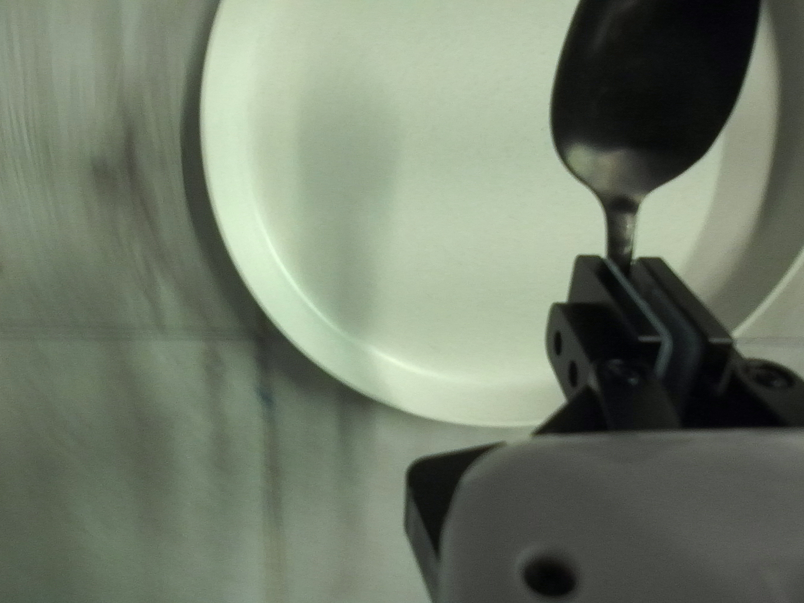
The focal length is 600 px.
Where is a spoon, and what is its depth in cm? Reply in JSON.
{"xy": [655, 55], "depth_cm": 13.2}
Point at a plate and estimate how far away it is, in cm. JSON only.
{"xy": [408, 219], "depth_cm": 25.5}
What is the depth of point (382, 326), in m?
0.27
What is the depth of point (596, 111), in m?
0.14
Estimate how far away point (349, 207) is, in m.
0.25
